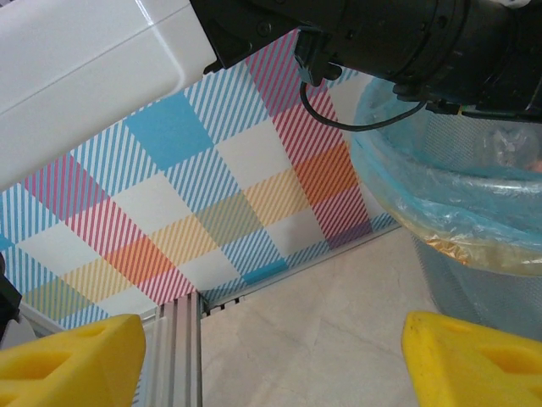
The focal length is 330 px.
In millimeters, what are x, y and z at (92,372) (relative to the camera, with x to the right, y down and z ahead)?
(-36, 34, 68)

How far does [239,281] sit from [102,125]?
53.2cm

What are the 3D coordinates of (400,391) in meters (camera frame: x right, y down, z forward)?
(0.154, 0.215, 0.381)

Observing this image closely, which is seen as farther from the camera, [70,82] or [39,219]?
[39,219]

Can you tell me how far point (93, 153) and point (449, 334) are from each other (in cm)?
47.5

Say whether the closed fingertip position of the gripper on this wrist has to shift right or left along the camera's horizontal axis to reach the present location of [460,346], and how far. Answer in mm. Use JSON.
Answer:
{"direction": "right", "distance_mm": 39}

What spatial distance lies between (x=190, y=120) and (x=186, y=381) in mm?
386

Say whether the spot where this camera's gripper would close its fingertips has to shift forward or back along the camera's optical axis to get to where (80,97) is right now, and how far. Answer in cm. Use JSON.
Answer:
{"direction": "forward", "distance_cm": 4.1}

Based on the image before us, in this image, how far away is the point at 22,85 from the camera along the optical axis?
12.6 centimetres

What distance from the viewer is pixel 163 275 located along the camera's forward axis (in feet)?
1.97

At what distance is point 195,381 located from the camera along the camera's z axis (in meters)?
0.50

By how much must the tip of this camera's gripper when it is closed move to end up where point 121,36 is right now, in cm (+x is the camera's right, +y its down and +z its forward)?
(-5.7, -10.0, 3.4)

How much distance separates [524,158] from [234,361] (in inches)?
18.09

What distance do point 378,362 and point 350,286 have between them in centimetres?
12.0

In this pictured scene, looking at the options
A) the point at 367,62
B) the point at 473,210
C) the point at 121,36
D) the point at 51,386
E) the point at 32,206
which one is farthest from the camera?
the point at 32,206

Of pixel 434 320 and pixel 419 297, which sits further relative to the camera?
pixel 419 297

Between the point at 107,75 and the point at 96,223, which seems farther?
the point at 96,223

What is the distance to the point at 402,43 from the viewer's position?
172 mm

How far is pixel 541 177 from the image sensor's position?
7.01 inches

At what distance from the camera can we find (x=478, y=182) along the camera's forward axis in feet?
0.64

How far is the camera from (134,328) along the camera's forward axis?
8.7 centimetres

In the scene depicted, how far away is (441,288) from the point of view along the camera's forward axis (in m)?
0.37

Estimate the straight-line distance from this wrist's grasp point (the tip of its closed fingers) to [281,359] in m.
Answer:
0.42

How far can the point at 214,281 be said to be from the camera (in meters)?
0.63

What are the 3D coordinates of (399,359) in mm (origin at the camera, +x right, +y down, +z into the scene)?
(163, 191, 406)

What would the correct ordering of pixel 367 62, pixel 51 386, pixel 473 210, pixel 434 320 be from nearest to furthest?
pixel 51 386, pixel 434 320, pixel 367 62, pixel 473 210

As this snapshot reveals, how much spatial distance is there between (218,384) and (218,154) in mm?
332
